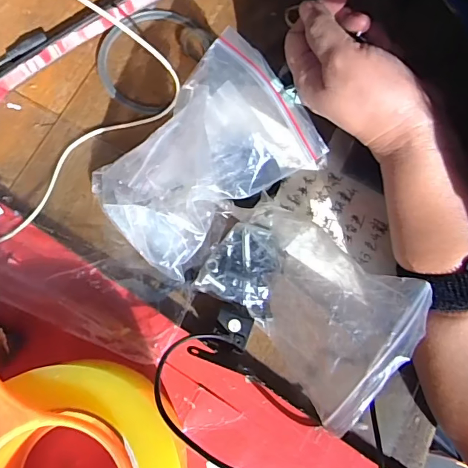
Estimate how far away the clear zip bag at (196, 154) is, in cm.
29.7
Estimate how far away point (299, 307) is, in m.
0.243
